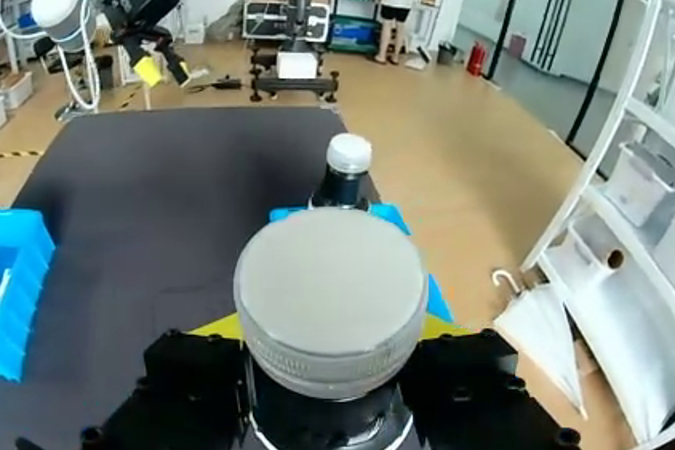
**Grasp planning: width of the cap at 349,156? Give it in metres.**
Width-wise, the cap at 349,156 comes in at 0.040 m.

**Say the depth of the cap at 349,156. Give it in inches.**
In this image, the depth of the cap at 349,156 is roughly 11.8 in.

